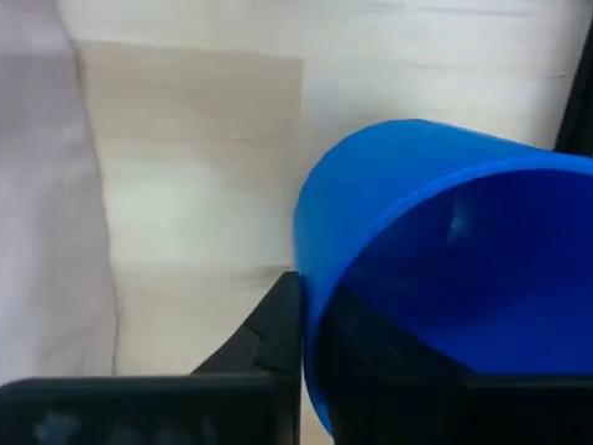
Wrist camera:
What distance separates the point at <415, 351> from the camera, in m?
Around 0.067 meters

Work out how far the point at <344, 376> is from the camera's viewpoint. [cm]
Around 7.8 centimeters

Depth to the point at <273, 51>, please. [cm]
Around 15.6 centimeters

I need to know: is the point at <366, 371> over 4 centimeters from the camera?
Yes

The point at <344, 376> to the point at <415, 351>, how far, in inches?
Around 0.7 inches

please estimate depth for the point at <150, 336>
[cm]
Around 18.7 centimeters

